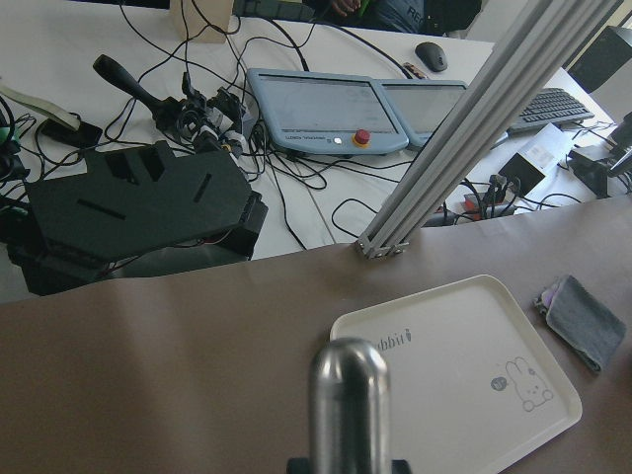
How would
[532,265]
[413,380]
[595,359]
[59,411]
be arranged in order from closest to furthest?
[59,411]
[413,380]
[595,359]
[532,265]

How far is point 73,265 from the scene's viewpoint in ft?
1.545

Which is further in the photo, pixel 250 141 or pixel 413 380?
pixel 250 141

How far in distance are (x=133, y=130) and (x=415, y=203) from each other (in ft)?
1.589

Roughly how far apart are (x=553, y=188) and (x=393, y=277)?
0.690 meters

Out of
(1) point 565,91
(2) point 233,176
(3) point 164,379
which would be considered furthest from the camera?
(1) point 565,91

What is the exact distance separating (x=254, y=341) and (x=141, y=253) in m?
0.155

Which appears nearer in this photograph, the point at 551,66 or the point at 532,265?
the point at 551,66

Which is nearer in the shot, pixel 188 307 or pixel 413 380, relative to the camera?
pixel 188 307

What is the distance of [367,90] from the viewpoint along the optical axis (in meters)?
1.000

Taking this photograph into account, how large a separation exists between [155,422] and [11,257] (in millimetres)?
246

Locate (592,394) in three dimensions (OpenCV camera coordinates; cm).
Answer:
(37.9, 21.3, 62.9)

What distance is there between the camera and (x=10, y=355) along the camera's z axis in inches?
16.22

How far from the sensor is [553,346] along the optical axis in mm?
656

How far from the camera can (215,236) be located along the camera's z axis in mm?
637

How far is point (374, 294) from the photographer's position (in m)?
0.595

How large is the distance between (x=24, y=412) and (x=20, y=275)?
0.222m

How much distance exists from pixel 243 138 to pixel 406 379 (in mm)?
472

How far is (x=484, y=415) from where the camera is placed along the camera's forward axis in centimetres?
54.9

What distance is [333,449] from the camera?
4.44 inches

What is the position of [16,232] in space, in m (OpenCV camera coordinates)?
(-0.331, -0.008, 0.506)

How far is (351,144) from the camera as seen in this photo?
2.858 ft

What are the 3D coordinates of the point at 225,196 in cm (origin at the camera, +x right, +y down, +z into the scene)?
(-11.4, -5.5, 57.7)
